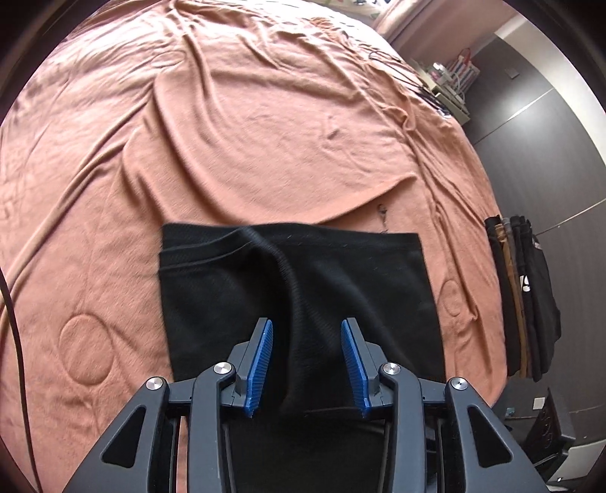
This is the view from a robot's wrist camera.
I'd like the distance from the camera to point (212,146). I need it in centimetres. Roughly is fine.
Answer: 20 centimetres
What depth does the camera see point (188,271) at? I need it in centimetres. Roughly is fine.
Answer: 14 centimetres
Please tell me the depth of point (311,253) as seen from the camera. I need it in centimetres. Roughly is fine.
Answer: 18 centimetres
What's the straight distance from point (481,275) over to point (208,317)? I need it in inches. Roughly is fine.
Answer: 17 inches
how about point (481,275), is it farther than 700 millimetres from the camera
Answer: no
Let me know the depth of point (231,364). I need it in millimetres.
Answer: 79 millimetres
